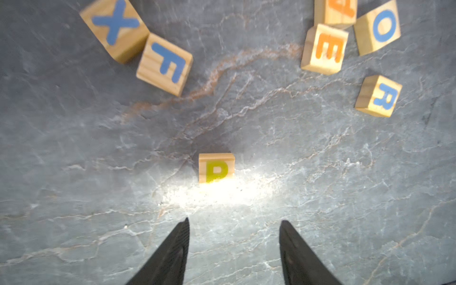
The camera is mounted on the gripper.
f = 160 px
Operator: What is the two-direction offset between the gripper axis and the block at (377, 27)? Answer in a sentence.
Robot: The move is 12.8 cm right and 10.8 cm up.
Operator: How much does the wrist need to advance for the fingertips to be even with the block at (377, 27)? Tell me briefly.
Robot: Still 10.1 cm.
